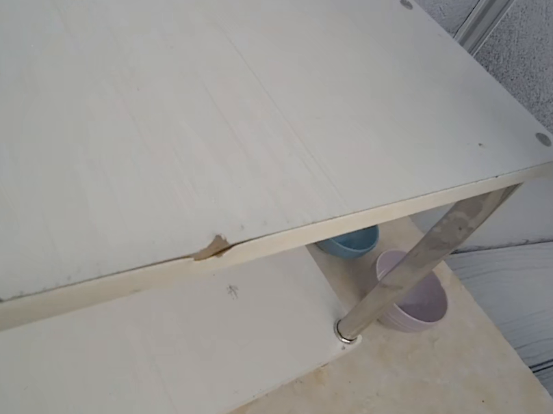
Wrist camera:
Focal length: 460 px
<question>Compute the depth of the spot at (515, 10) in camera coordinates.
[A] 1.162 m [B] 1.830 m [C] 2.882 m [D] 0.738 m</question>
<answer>[D]</answer>
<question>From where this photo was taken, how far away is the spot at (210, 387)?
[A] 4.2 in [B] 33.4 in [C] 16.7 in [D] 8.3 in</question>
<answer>[C]</answer>
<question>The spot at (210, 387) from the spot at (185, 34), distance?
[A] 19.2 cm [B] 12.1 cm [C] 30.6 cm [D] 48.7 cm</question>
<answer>[C]</answer>
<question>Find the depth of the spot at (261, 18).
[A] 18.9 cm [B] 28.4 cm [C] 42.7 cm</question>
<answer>[B]</answer>
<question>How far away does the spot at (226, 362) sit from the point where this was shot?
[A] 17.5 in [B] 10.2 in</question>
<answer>[A]</answer>
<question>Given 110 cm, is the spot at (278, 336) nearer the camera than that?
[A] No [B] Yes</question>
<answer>[B]</answer>
